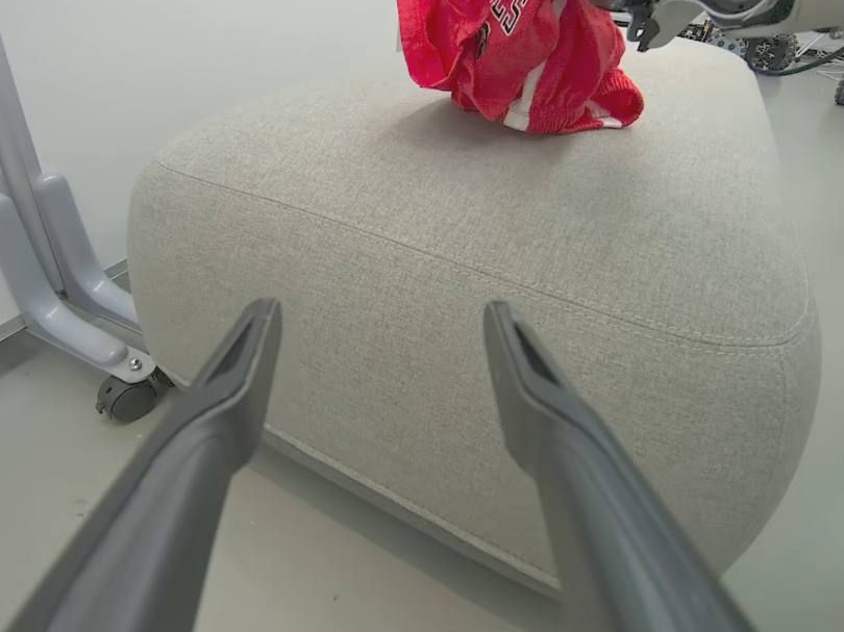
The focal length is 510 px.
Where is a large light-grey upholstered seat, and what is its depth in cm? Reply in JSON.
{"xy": [481, 273], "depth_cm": 31.6}
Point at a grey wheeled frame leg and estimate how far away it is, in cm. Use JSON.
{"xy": [31, 279], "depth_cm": 61.6}
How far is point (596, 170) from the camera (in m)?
0.371
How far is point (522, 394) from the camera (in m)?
0.083
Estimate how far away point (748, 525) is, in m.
0.301
